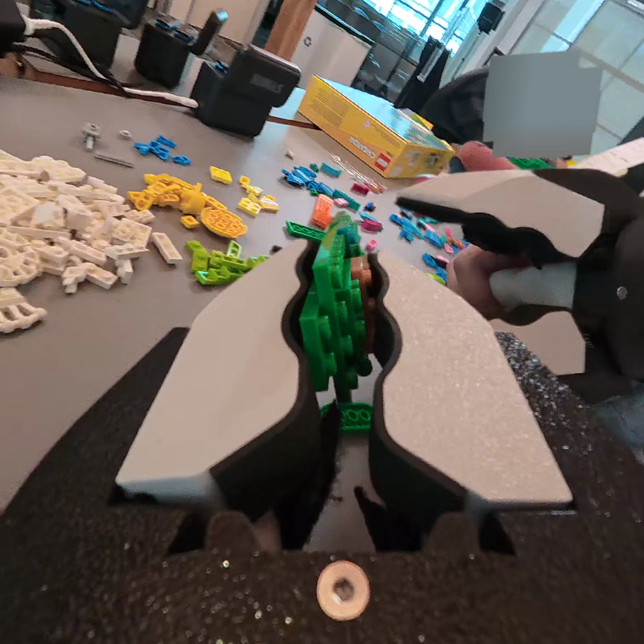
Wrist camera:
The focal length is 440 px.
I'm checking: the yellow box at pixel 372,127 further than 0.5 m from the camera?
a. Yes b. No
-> a. Yes
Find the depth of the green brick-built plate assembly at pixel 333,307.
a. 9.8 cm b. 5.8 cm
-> a. 9.8 cm
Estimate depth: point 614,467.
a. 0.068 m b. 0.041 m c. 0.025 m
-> a. 0.068 m
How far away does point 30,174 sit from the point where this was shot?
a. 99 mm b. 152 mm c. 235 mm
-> c. 235 mm
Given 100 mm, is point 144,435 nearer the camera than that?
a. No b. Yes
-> b. Yes
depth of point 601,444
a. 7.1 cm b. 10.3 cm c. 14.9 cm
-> a. 7.1 cm
